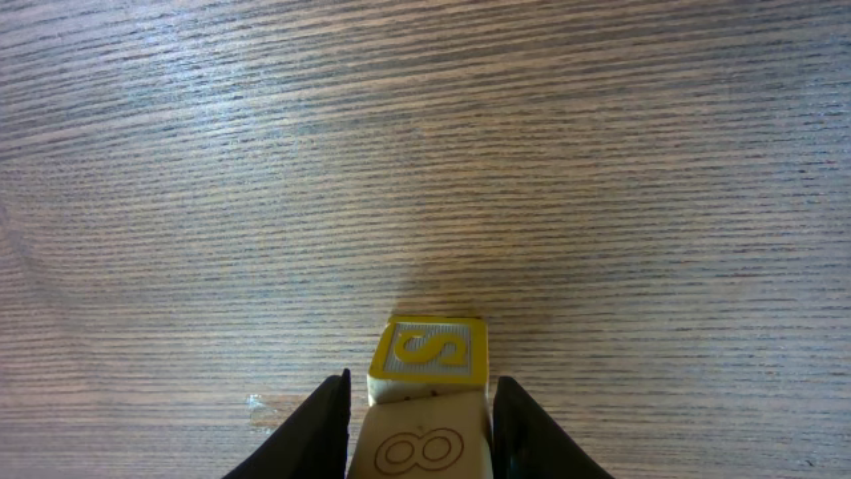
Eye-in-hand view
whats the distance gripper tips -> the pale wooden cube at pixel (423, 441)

0.4 in away.

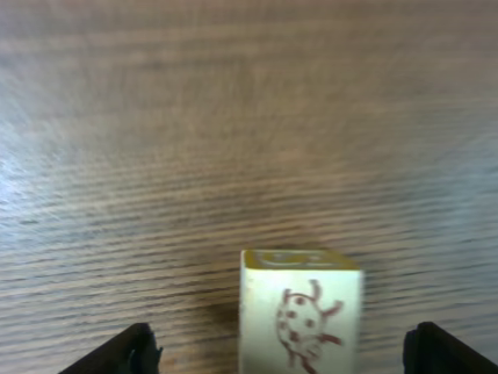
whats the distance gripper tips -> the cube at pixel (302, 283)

0.7 in away.

